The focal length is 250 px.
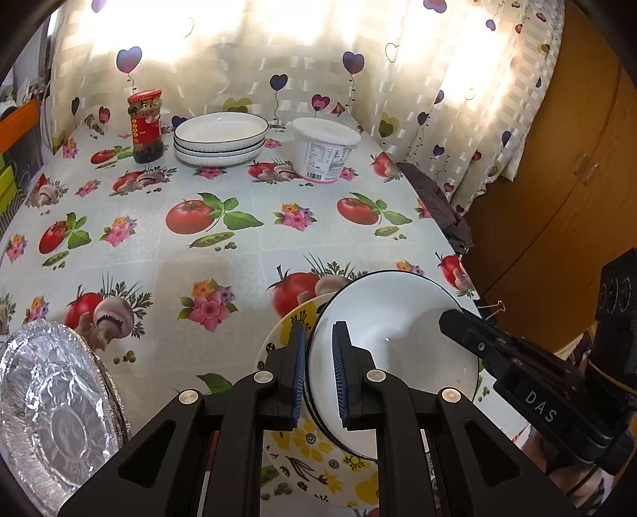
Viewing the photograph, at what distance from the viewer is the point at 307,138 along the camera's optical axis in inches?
13.40

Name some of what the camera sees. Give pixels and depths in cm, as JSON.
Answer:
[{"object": "tablecloth", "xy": [239, 259], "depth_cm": 26.5}]

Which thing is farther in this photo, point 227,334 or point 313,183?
point 313,183

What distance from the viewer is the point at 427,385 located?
156mm

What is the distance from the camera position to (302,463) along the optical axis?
12.9 centimetres

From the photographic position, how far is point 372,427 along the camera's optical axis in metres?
0.067

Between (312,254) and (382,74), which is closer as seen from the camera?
(312,254)

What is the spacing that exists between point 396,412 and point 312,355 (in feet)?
0.206

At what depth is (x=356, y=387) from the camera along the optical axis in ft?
0.243

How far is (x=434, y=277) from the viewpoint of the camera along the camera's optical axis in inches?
12.63

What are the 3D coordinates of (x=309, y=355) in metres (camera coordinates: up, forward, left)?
(-0.044, 0.116, 0.003)

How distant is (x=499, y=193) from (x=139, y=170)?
3.679 ft

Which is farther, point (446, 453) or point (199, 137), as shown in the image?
point (199, 137)

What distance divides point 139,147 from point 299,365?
468 mm

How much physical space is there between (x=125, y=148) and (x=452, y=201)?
1.099 metres

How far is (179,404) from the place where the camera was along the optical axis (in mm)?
61

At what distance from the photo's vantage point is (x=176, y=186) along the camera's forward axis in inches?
12.55

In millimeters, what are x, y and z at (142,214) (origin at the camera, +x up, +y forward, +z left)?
(72, 270, 240)
